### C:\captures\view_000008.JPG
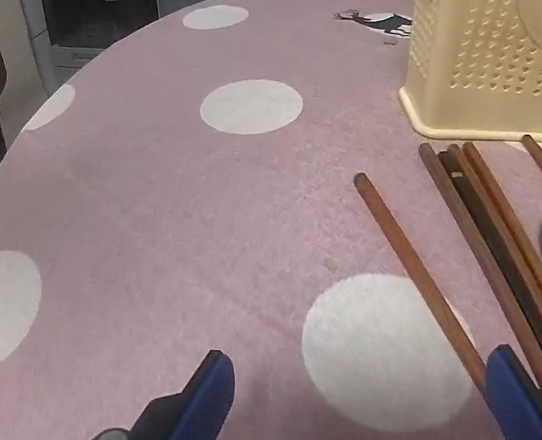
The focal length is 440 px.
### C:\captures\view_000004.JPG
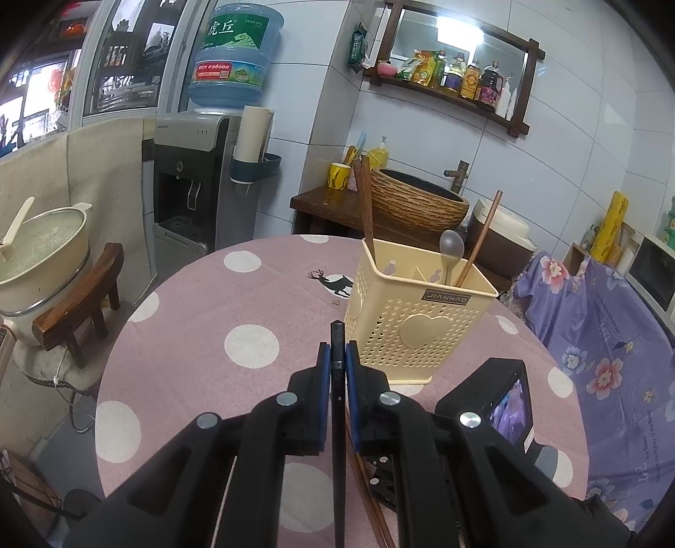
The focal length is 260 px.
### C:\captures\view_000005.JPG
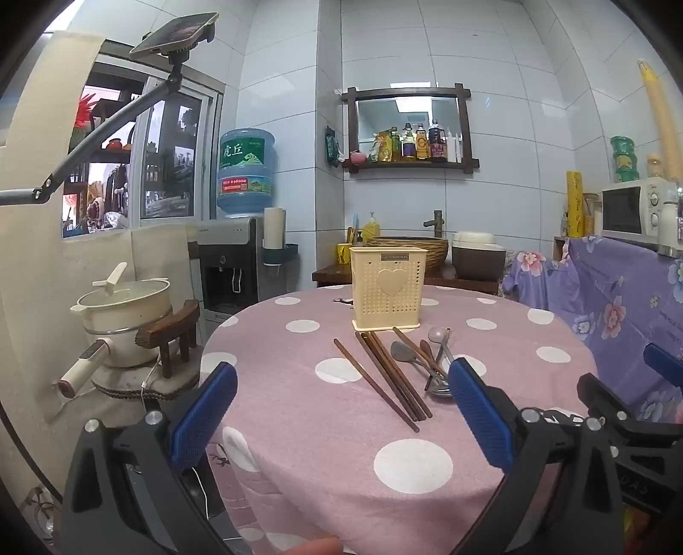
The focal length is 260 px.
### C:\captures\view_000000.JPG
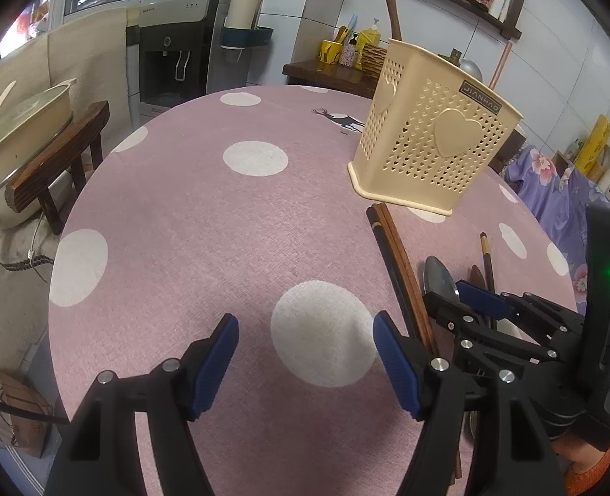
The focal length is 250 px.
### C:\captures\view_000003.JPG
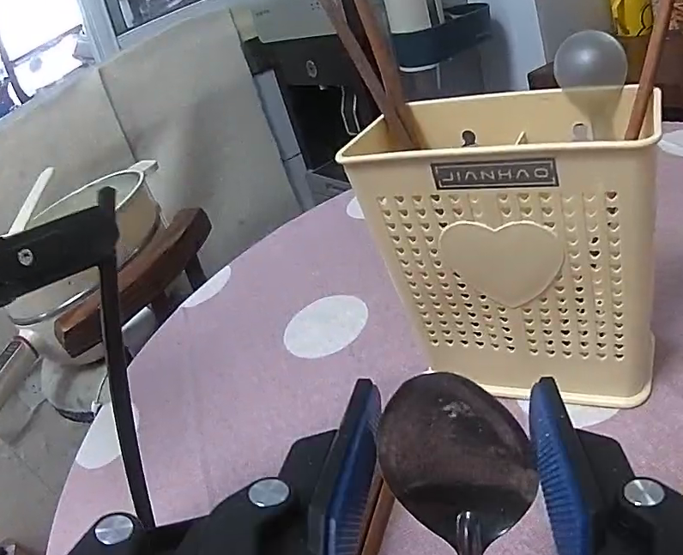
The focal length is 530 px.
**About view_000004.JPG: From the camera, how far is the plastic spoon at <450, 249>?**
10.9 inches

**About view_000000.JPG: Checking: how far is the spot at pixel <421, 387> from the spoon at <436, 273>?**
5.5 inches

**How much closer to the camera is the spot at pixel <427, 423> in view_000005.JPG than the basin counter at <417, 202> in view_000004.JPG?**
19.9 inches

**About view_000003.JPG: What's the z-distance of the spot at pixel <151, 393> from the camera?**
16.3 inches

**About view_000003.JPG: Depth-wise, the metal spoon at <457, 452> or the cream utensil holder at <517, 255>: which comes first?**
the metal spoon

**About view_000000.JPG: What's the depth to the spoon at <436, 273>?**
7.1 inches

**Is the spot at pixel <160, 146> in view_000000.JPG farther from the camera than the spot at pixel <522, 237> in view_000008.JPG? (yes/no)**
yes

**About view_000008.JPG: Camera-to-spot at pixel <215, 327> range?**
6.8 inches

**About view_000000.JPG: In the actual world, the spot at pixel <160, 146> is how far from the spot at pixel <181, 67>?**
23.3 inches

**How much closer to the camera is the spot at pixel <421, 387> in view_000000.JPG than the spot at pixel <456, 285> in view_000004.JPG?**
9.0 inches

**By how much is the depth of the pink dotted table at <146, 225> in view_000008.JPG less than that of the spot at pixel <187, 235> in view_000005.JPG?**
32.0 inches

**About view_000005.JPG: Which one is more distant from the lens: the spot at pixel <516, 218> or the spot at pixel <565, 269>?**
the spot at pixel <516, 218>

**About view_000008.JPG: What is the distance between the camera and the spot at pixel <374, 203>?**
8.3 inches

